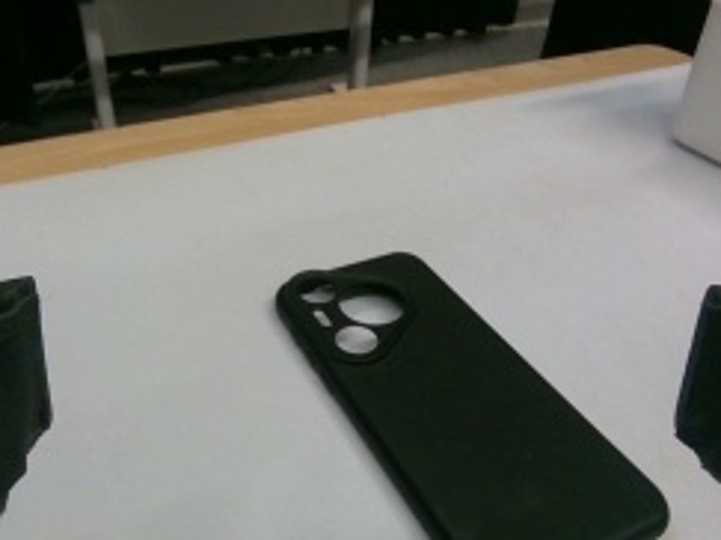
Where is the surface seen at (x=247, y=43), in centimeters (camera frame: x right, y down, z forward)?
(-38.9, -77.8, 219.4)

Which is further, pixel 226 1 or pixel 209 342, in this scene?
pixel 226 1

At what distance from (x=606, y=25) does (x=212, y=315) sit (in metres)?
1.421

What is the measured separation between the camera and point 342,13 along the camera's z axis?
1877 millimetres

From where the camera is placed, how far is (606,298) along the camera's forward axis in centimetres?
32.1

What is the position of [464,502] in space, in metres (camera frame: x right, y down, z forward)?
(0.033, 0.075, 0.211)

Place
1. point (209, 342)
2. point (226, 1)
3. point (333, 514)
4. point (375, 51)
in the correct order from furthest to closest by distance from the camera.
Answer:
point (375, 51) → point (226, 1) → point (209, 342) → point (333, 514)

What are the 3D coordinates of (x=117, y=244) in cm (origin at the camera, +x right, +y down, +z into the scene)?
(-12.5, -1.3, 32.2)

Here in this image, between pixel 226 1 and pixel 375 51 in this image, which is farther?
pixel 375 51

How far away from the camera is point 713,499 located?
0.764ft

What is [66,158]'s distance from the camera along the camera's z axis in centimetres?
42.4

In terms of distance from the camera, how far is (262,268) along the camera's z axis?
1.040 feet

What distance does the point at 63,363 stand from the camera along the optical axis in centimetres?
25.4

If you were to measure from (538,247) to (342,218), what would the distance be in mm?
105

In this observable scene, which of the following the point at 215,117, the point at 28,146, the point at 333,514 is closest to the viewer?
the point at 333,514

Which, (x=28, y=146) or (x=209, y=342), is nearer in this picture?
(x=209, y=342)

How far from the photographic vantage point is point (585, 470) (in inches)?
8.87

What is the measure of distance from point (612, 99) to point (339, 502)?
1.404 ft

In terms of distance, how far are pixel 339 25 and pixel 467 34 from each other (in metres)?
0.954

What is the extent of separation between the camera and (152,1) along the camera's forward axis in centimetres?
159.9

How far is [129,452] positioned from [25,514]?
0.039m

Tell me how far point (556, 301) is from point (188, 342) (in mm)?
173

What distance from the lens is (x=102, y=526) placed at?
0.656 ft
